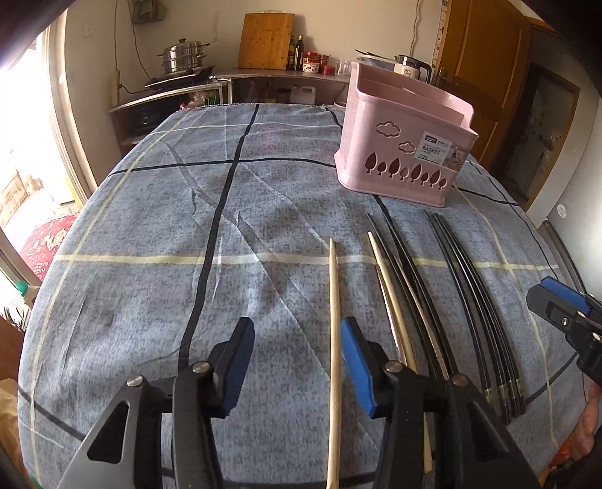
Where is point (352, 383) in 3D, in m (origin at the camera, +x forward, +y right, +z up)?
(0.122, 0.032, -0.072)

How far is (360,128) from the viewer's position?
19.4cm

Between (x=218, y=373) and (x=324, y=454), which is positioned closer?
(x=218, y=373)

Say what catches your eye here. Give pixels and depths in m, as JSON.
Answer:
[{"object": "blue checked tablecloth", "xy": [151, 263], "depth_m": 0.161}, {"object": "pink utensil basket", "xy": [403, 151], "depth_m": 0.204}, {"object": "single pale wooden chopstick", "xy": [334, 320], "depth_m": 0.145}]

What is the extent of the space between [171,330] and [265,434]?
0.287 ft

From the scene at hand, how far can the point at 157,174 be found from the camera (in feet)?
0.787

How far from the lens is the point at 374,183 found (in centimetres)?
24.1

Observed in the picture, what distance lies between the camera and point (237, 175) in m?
0.240

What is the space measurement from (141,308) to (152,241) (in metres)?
0.066

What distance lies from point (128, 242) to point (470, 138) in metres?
0.364

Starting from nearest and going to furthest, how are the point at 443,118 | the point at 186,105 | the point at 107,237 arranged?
the point at 107,237
the point at 443,118
the point at 186,105

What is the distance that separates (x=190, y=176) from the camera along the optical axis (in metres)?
0.235

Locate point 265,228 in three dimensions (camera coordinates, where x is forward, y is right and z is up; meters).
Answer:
(0.191, -0.027, 0.029)

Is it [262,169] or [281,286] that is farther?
[262,169]

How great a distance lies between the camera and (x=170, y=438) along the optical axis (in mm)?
87

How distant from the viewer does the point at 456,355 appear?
0.135 meters

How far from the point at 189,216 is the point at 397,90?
0.254 metres

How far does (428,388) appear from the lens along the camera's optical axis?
6.5 centimetres
